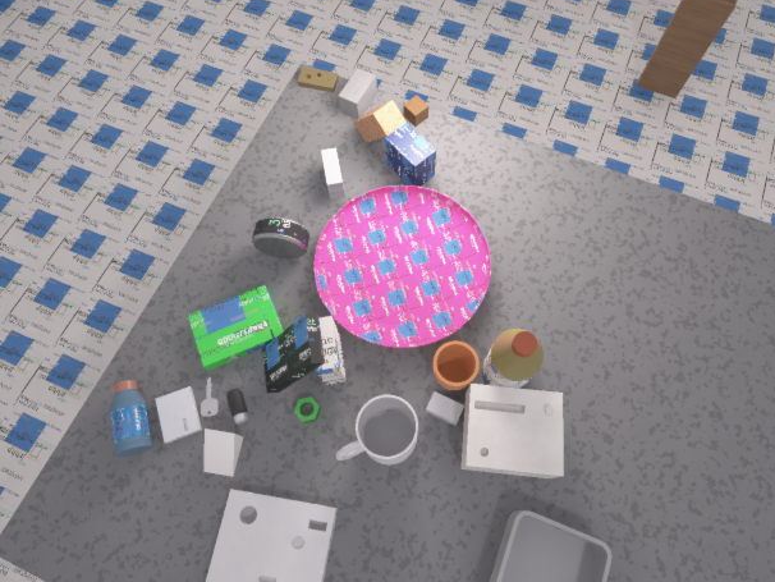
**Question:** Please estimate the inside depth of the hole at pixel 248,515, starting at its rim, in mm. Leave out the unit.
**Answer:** 19

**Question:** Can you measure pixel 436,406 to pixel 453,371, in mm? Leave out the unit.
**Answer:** 63

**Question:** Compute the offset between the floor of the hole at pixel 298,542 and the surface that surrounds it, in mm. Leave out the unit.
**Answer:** 5

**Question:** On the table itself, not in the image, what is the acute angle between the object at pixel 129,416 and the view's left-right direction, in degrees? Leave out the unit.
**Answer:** 72

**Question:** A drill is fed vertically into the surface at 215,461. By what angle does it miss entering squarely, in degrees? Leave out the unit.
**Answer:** 40

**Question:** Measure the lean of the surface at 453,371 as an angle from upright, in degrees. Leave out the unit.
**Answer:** 89

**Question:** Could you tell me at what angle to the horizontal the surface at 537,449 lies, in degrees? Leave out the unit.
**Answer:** 0

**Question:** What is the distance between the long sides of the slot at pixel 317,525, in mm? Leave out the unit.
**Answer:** 11

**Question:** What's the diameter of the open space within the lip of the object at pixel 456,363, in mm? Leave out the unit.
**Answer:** 54

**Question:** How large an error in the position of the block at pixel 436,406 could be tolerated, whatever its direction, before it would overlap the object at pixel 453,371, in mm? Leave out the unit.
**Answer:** 11

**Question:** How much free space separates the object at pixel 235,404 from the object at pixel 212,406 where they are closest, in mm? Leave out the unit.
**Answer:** 17

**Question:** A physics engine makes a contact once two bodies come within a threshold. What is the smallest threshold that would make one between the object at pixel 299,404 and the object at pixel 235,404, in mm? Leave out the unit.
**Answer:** 67

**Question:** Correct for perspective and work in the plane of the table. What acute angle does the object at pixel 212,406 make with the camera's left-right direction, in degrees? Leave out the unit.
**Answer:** 84

